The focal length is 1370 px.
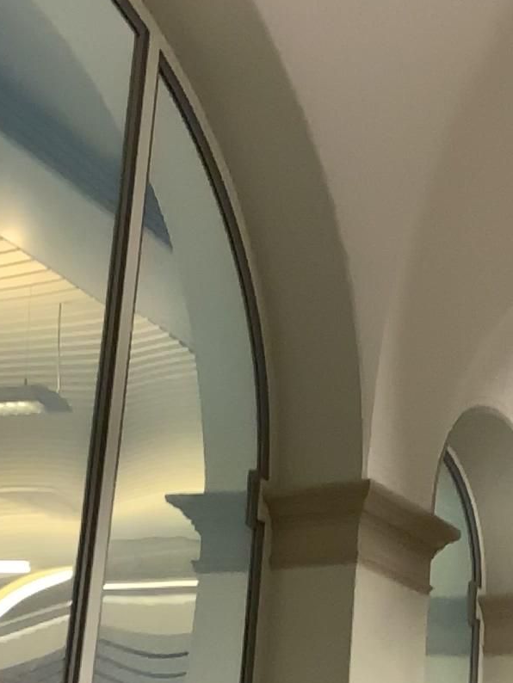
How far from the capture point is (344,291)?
4.55 metres

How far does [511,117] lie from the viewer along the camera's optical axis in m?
4.54

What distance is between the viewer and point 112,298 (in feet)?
13.4

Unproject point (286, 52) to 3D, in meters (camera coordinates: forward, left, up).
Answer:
(4.31, -0.10, 0.87)

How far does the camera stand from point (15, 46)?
4.80 m

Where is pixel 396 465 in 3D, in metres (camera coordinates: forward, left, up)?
(4.64, -0.47, -0.42)

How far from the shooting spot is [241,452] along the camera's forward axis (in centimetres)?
479

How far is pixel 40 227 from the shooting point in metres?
3.88

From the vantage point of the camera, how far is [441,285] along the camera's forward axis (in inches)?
186

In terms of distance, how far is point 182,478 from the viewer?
4330 mm

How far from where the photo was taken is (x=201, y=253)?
4.65m
